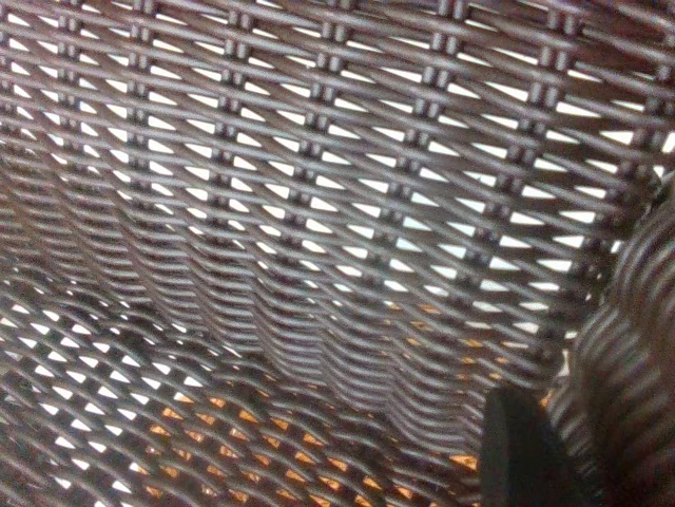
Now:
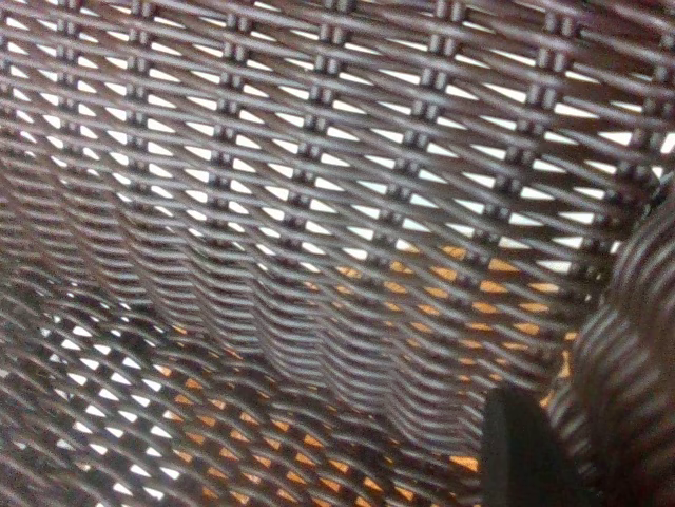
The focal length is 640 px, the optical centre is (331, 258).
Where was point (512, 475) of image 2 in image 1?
on the gripper
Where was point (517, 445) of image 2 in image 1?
on the gripper
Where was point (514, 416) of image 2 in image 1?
on the gripper
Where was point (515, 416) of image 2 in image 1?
on the gripper
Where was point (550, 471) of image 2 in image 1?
on the gripper
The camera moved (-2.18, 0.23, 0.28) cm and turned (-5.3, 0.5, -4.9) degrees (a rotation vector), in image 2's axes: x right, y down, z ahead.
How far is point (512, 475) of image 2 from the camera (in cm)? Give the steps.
Match in image 1: it moves with the camera, so can't triangulate
Depth ~ 9.2 cm
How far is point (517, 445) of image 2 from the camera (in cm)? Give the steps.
Match in image 1: it moves with the camera, so can't triangulate
Depth ~ 10.0 cm
